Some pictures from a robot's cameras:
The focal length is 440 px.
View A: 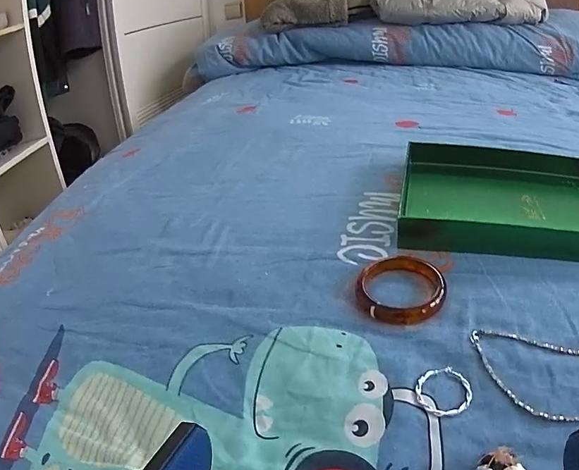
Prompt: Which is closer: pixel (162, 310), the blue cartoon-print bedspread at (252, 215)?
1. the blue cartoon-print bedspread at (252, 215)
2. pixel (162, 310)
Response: 2

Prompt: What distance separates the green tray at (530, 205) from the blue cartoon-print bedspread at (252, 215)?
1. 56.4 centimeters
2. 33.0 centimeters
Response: 2

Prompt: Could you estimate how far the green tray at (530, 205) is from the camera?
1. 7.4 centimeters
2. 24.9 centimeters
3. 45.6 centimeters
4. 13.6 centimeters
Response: 3

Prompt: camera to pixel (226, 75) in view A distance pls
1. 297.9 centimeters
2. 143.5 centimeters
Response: 2

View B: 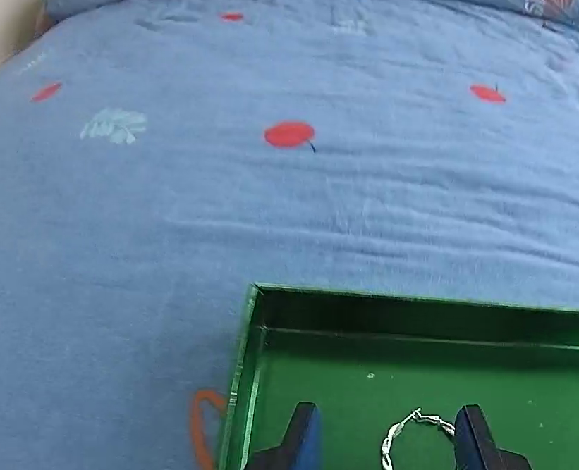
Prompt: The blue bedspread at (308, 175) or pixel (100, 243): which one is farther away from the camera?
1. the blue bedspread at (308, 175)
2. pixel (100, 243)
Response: 1

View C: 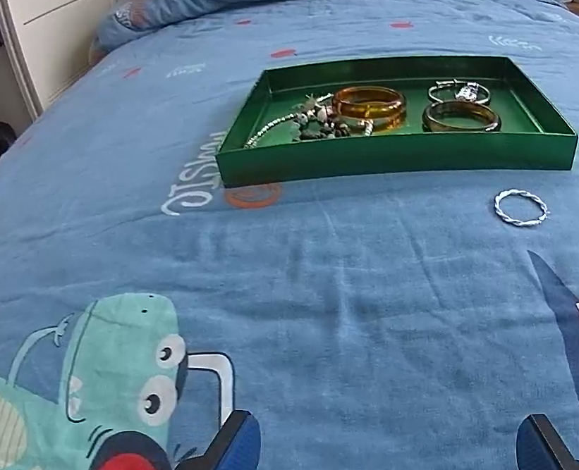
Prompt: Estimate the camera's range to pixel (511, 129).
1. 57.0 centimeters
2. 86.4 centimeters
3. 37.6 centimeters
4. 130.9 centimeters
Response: 3

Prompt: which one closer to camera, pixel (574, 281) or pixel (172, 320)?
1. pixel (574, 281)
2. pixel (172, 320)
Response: 1

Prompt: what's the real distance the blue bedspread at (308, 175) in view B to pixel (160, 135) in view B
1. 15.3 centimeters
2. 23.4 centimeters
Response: 1

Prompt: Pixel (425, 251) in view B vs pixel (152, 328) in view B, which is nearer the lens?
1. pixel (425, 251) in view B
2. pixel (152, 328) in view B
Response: 2

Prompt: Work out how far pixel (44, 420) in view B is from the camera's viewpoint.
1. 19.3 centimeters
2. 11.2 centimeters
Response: 1

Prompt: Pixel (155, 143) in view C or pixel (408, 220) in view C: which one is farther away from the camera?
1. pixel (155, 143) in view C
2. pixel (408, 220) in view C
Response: 1

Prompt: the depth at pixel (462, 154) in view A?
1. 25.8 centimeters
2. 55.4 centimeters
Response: 2

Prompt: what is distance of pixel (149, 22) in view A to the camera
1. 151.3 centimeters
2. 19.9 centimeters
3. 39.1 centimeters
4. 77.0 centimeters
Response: 1

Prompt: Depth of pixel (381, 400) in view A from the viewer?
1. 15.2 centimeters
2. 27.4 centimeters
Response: 2

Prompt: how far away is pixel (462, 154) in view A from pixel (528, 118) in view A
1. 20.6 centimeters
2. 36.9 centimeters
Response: 2

